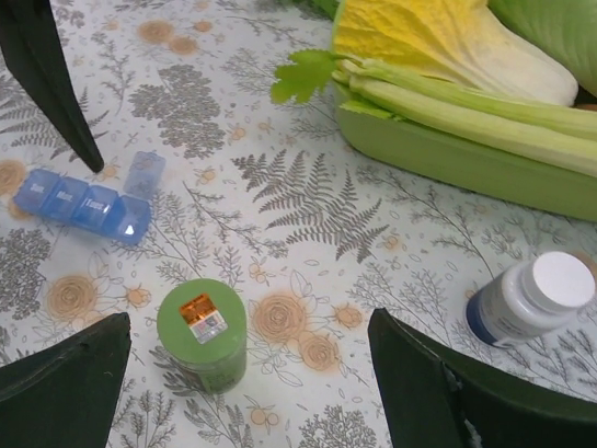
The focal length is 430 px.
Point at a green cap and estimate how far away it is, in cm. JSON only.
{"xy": [179, 340], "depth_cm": 23.0}
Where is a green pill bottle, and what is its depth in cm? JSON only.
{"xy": [201, 322], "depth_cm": 23.4}
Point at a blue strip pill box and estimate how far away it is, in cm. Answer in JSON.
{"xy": [71, 202], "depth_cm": 36.4}
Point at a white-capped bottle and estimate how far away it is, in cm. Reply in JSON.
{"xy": [539, 295], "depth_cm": 26.9}
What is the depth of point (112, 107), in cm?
43.9
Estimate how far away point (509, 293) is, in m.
0.288
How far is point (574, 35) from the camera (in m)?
0.326
